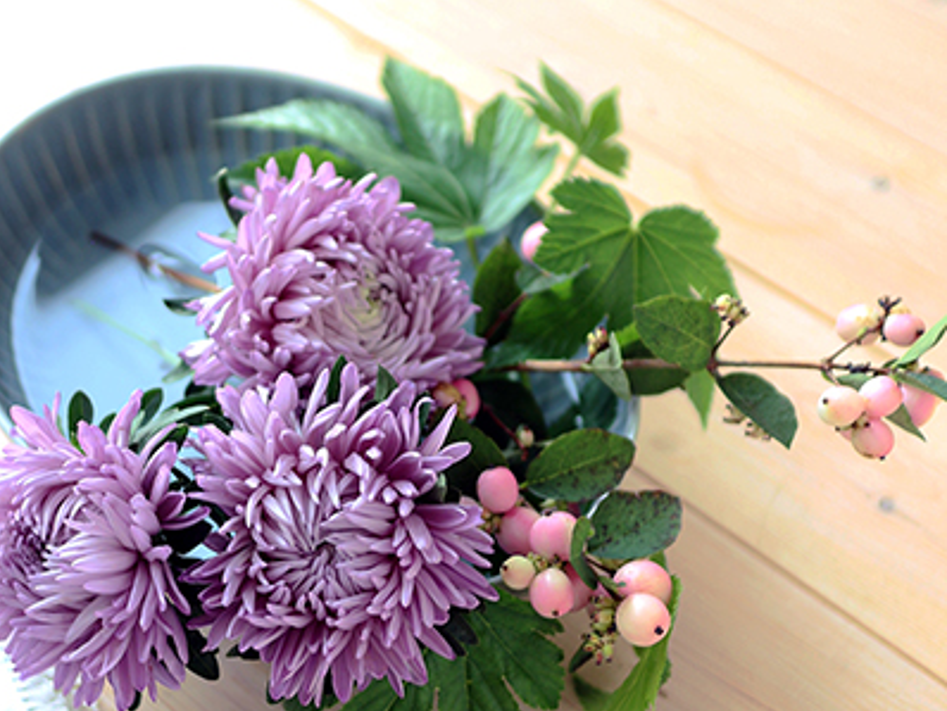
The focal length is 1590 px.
Between the flower arrangement and the ceramic plate at 120,198, which is at greater depth?
Answer: The ceramic plate
Calculate the distance from the flower arrangement at 403,438 to the green leaf at 374,155.
Answer: 16.7 cm
open gripper how much for the purple chrysanthemum at 334,536?
Answer: 8.3 cm
Estimate how far from the lens the berry cluster at 562,581 is.
Answer: 42.6 cm
